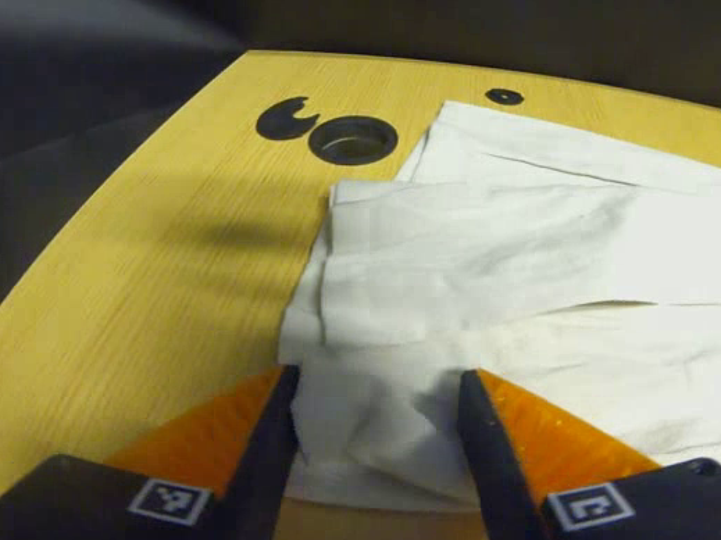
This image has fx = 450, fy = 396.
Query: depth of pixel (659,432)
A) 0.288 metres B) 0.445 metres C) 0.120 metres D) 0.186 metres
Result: C
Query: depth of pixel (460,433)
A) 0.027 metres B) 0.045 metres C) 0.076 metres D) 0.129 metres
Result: D
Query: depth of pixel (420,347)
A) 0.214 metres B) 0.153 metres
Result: B
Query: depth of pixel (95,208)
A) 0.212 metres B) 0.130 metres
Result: A
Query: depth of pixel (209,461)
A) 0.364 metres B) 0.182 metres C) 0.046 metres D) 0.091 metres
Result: D
